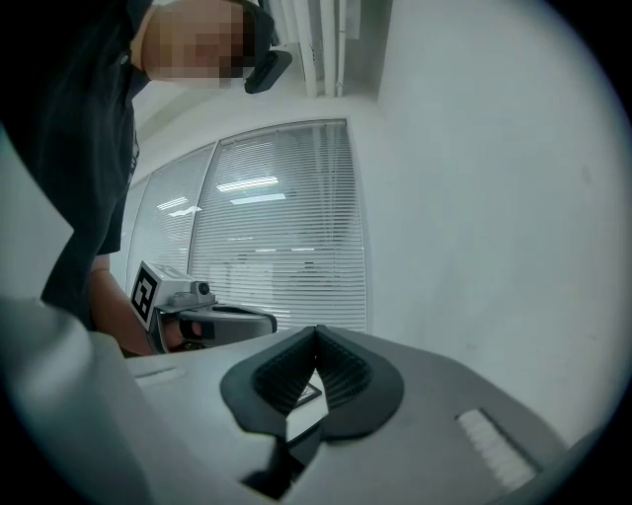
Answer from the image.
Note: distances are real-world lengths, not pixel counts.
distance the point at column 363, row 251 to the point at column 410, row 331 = 485 millimetres
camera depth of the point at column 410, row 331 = 624 millimetres
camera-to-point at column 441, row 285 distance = 499 millimetres
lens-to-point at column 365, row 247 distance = 762 millimetres
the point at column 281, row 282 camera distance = 777 millimetres
